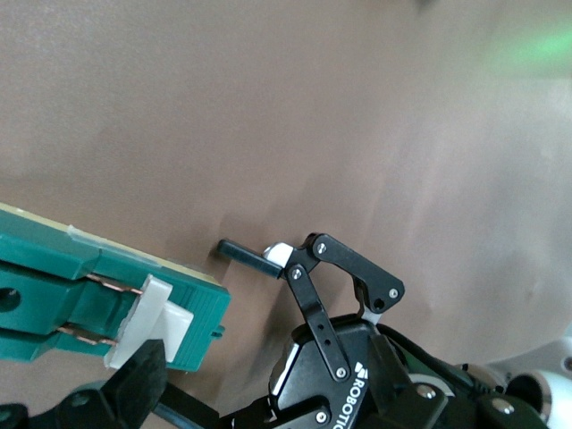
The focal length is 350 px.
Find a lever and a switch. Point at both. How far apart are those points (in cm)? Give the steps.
Lever: at (147, 326), depth ~ 14.7 cm
Switch: at (90, 290), depth ~ 13.7 cm
Gap in the image plane ~ 2.6 cm
Depth gap = 14.7 - 13.7 = 1.0 cm
Total distance = sqrt(gap in the image plane**2 + depth gap**2) = sqrt(2.6**2 + 1.0**2) = 2.8 cm
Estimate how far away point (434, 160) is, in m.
0.29
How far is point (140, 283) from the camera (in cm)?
15.1
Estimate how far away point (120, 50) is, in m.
0.16
